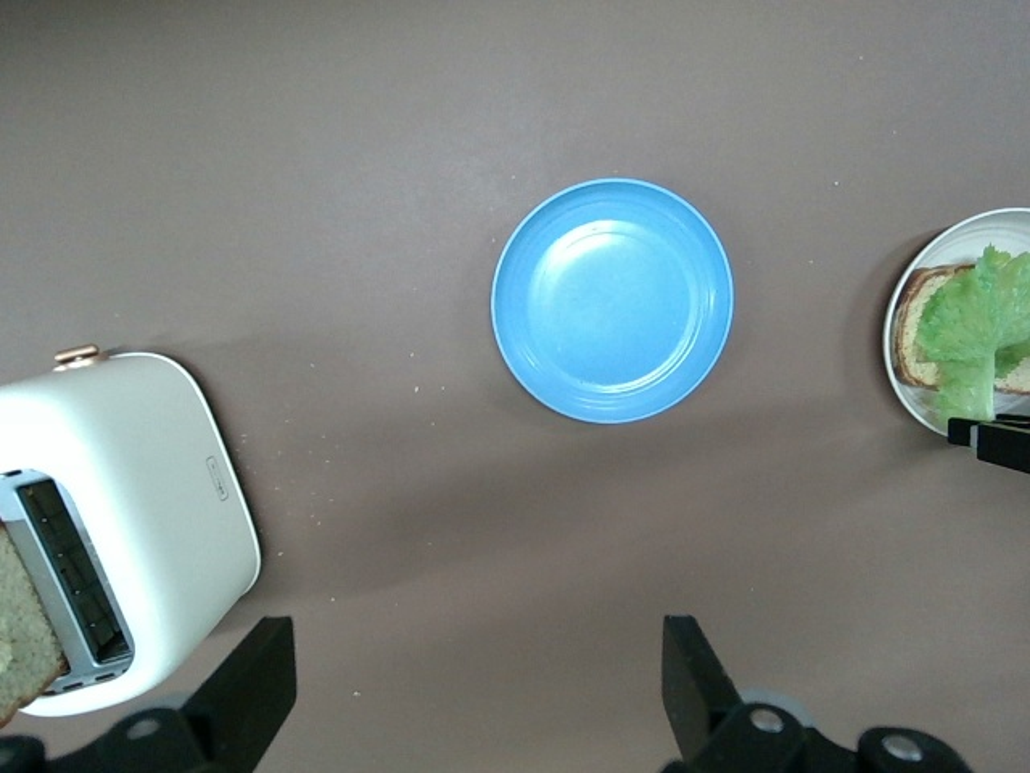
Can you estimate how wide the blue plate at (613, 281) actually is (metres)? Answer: 0.197m
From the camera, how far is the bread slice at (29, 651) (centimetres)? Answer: 38.8cm
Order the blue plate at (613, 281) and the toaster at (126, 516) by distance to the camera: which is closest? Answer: the toaster
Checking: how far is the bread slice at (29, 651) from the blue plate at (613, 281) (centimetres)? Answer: 48.0cm
